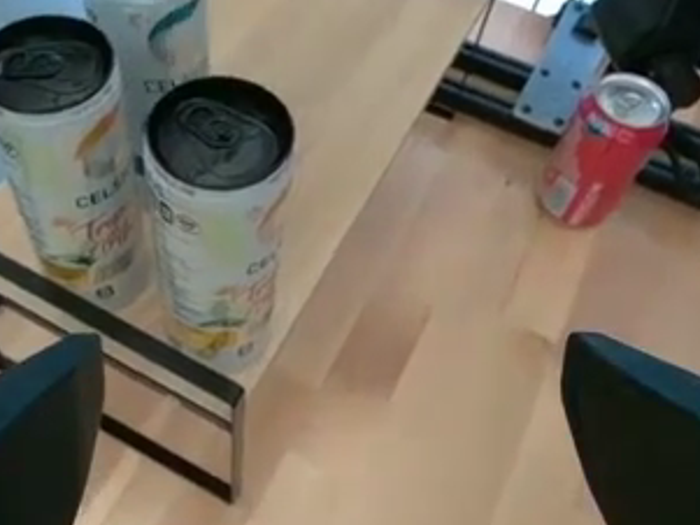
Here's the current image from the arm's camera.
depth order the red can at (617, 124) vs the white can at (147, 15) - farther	the red can
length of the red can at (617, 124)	127 millimeters
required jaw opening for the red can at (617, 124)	62 millimeters
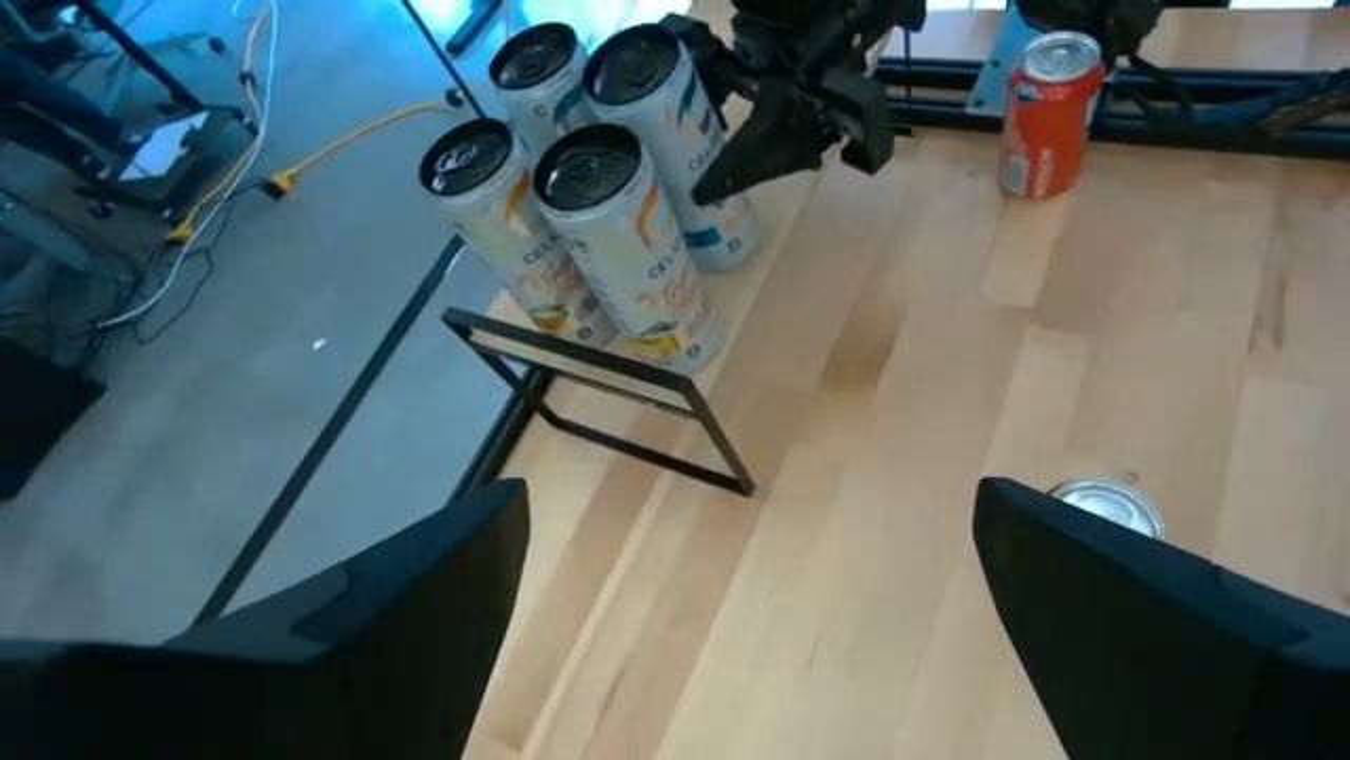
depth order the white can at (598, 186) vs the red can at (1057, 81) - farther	the red can
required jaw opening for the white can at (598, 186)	51 millimeters
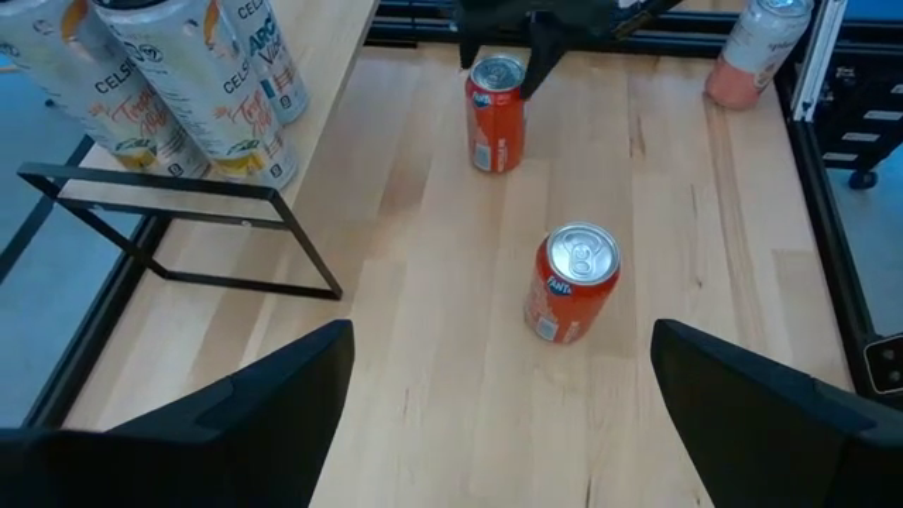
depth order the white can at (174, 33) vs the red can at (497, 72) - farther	the red can
